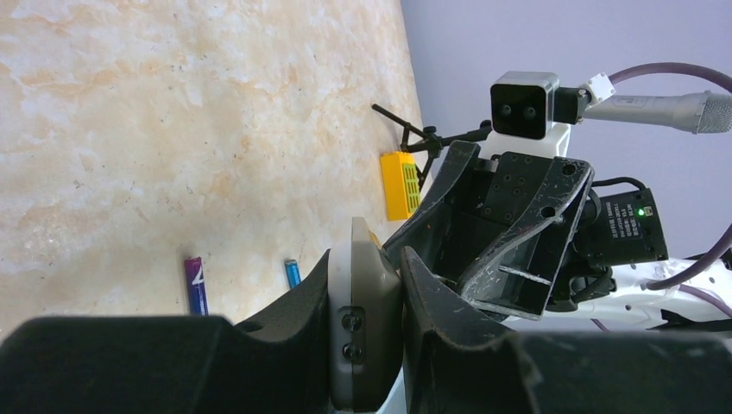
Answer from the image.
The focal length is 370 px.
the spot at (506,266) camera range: 204 millimeters.
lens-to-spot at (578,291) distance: 344 millimeters.
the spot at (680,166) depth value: 653 millimeters.
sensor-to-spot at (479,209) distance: 267 millimeters.
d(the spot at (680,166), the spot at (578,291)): 494 millimeters.
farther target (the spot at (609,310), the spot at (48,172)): The spot at (609,310).
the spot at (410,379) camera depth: 102 millimeters.
